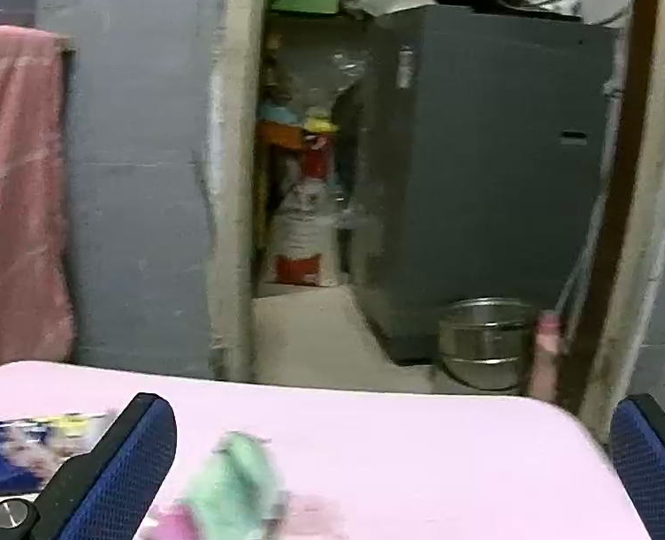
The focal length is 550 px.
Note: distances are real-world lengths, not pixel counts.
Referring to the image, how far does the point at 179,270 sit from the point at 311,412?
0.48 meters

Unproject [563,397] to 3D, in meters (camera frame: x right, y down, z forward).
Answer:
(0.500, 0.285, 1.091)

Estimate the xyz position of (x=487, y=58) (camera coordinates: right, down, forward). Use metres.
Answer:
(0.326, -0.453, 1.066)

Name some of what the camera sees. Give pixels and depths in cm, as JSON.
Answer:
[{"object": "pink desk", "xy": [474, 536], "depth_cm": 25.5}, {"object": "wrappers", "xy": [231, 505], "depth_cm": 22.4}]

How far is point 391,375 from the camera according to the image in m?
1.29

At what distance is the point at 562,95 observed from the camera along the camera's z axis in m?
1.12

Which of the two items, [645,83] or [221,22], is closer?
[221,22]

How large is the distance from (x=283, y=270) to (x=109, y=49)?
1.13 m

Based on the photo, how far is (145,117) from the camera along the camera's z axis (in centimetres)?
69.1

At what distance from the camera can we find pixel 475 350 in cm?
105.7

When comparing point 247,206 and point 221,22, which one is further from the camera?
point 247,206

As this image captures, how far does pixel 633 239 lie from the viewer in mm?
870

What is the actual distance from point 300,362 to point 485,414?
3.270 ft

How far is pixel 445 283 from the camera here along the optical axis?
123.8 cm

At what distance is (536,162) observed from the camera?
1167 mm

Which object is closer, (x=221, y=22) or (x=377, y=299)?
(x=221, y=22)

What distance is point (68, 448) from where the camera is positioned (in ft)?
0.81

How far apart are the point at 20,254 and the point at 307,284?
1260 millimetres
